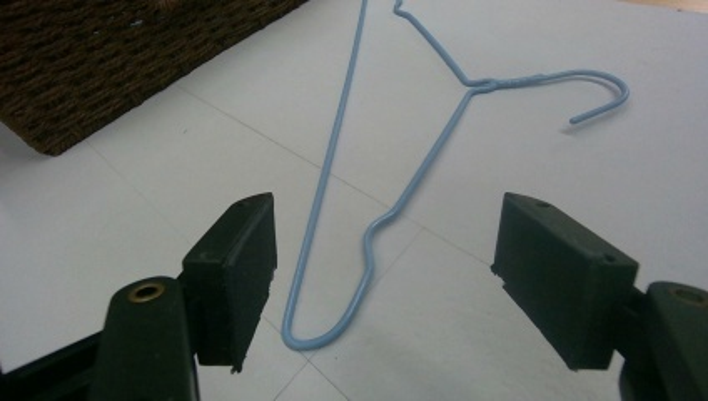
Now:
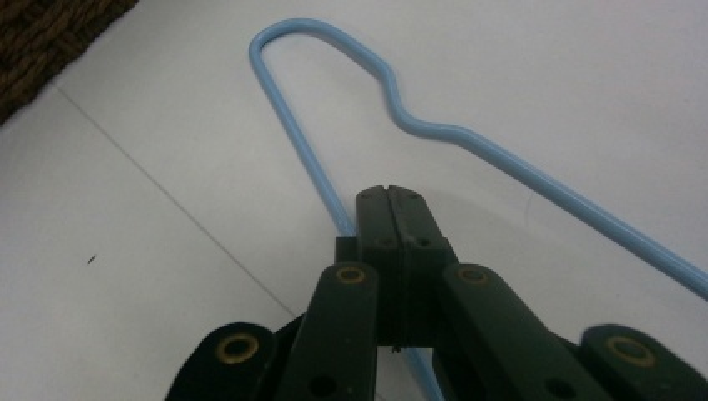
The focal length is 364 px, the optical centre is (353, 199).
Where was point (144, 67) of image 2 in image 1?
[215, 75]
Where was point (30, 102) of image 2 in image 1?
[164, 88]
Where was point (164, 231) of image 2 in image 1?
[217, 120]
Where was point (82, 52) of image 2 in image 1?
[189, 72]
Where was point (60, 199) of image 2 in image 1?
[174, 115]
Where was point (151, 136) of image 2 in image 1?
[216, 94]
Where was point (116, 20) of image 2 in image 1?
[205, 62]
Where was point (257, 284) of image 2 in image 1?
[254, 131]
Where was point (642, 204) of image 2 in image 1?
[404, 96]
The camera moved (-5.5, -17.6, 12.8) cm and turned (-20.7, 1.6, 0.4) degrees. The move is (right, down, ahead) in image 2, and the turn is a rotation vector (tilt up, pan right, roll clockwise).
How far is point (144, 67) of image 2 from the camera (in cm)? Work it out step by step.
Same point in image 1: (215, 75)
Lens distortion: small
Without the rotation = (215, 75) rotated by (20.7, -1.6, -0.4) degrees = (168, -103)
Disparity in y = -103 - 67 = -170 px
Pixels from centre = -103 - 199 = -302 px
Depth = (focal length * move down - pixels from centre * move ahead) / disparity = (364 * (-17.6) - (-302) * 12.8) / (-170) = (-6406.4 - (-3865.6)) / (-170) = -2540.8 / (-170) = 14.9 cm
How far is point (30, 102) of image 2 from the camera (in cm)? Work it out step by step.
Same point in image 1: (164, 88)
Lens distortion: small
Without the rotation = (164, 88) rotated by (20.7, -1.6, -0.4) degrees = (108, -84)
Disparity in y = -84 - 102 = -186 px
Pixels from centre = -84 - 199 = -283 px
Depth = (focal length * move down - pixels from centre * move ahead) / disparity = (364 * (-17.6) - (-283) * 12.8) / (-186) = (-6406.4 - (-3622.4)) / (-186) = -2784 / (-186) = 15.0 cm
